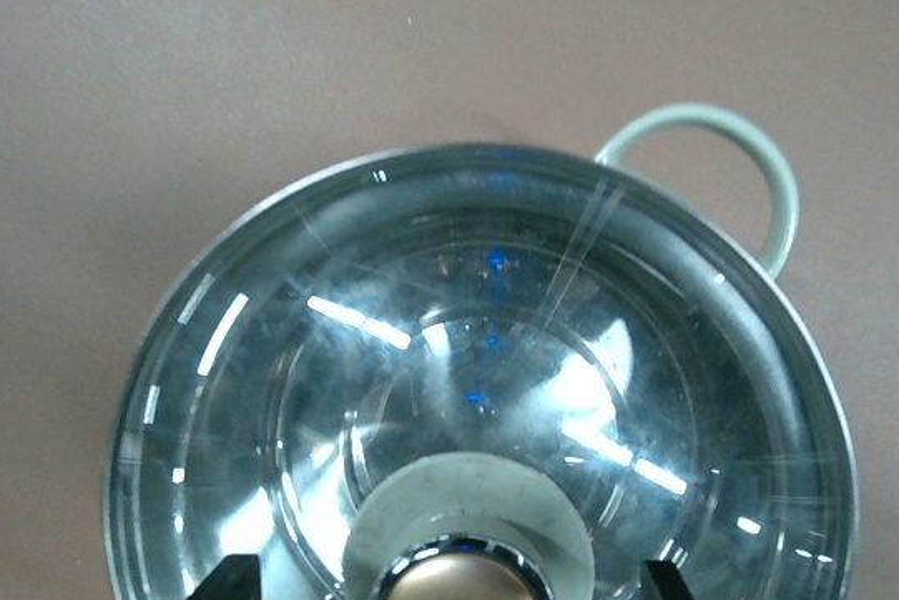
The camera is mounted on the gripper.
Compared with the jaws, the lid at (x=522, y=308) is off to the right.
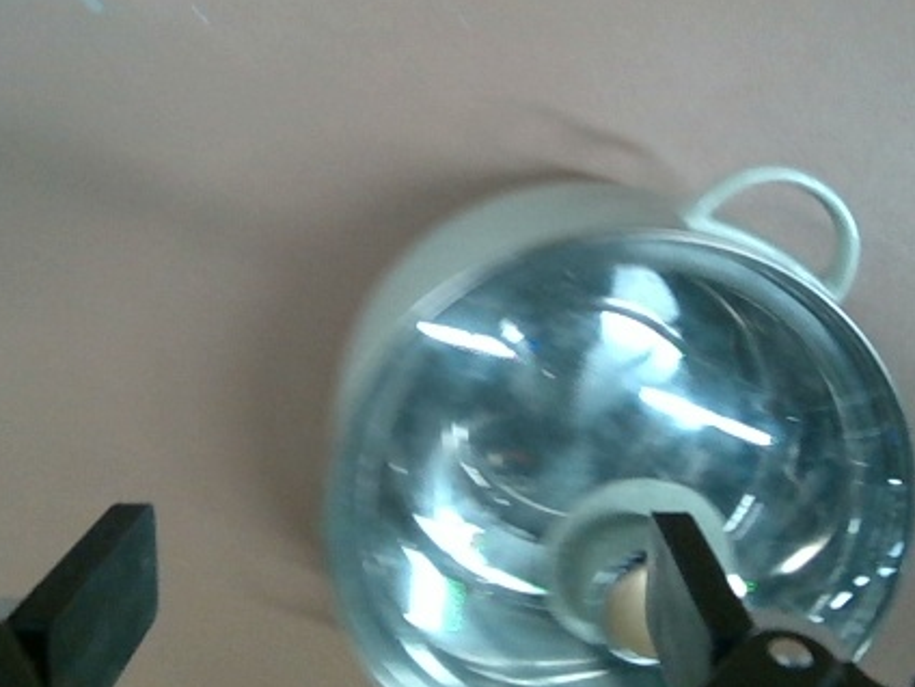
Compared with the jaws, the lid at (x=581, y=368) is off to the right.
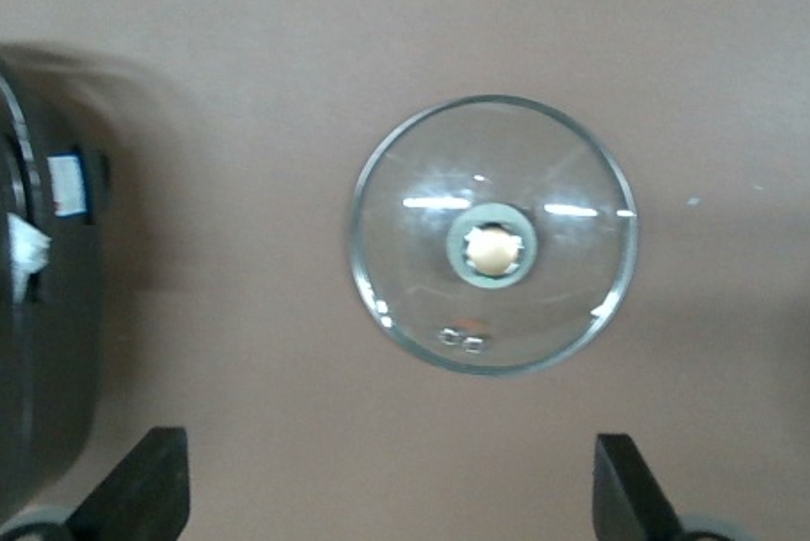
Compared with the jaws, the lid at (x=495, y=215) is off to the right.
